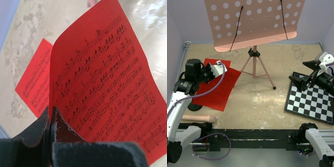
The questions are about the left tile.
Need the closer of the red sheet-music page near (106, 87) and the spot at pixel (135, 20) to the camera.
The red sheet-music page near (106, 87).
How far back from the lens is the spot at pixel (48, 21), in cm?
44.7 cm.
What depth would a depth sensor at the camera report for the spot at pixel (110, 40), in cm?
19.3 cm.
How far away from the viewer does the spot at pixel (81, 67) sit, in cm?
16.6 cm.
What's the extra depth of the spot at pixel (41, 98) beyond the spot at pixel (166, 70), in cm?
12.8 cm.
